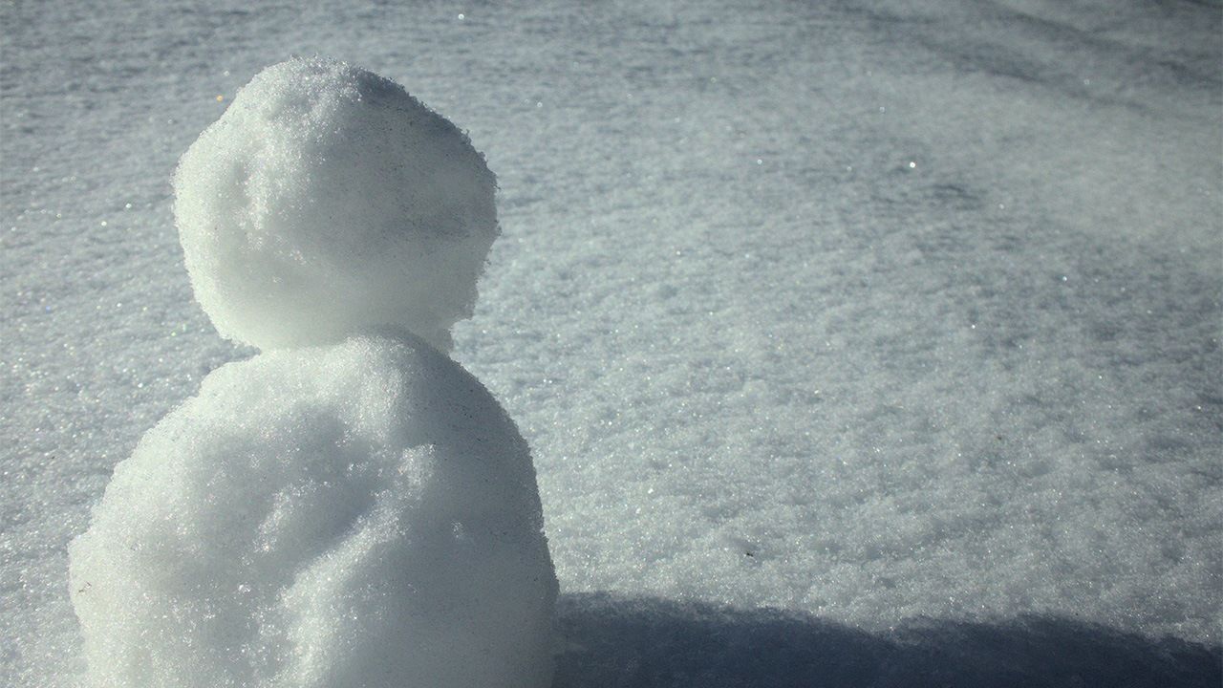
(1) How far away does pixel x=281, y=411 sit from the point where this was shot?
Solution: 392 millimeters
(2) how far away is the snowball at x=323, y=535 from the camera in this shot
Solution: 378 millimeters
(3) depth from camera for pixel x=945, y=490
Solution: 547 millimeters
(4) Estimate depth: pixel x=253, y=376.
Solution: 403 millimeters
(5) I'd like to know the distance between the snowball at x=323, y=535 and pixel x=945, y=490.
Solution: 257 millimeters
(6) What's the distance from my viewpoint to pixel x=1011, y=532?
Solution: 525 millimeters
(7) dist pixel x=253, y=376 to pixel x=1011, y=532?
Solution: 271 millimeters
